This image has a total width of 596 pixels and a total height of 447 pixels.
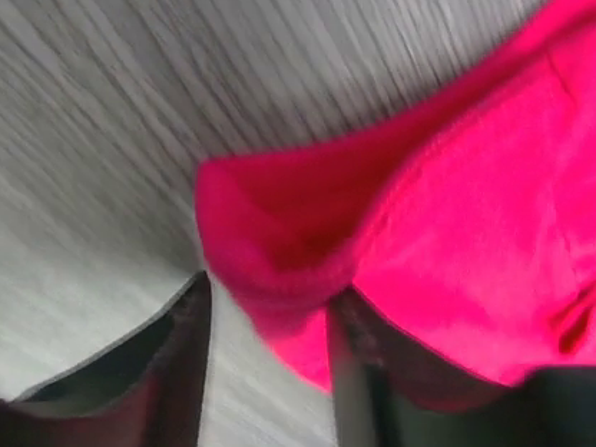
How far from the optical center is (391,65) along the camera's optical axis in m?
0.14

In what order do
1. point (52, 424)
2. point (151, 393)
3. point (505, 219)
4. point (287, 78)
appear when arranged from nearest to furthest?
point (52, 424) < point (151, 393) < point (287, 78) < point (505, 219)

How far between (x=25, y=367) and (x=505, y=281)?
0.15 metres

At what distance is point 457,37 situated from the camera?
140mm

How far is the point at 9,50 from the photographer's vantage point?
0.10 meters

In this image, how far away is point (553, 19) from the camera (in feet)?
0.47

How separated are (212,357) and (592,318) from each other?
147 millimetres

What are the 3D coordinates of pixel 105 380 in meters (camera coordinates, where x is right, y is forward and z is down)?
(-0.027, 0.078, 0.022)

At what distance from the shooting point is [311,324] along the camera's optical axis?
0.16m

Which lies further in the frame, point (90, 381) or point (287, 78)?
point (287, 78)

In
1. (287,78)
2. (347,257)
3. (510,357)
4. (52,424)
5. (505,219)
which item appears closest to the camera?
(52,424)

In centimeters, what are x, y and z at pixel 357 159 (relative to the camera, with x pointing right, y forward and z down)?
(1.5, 14.6, -1.7)

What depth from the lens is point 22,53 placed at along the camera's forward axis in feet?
0.34

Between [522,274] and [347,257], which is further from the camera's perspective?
[522,274]

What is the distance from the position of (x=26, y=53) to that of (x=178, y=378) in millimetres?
67

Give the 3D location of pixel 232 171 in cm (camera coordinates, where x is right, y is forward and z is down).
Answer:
(-1.6, 13.6, -1.3)

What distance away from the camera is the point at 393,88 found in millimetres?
141

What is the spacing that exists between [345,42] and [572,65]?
0.07 meters

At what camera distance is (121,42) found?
110 mm

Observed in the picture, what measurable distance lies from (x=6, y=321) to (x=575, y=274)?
0.595 feet

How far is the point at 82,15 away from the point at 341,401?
0.09 m

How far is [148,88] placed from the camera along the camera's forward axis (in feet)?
0.39

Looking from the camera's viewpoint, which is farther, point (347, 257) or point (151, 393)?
point (347, 257)
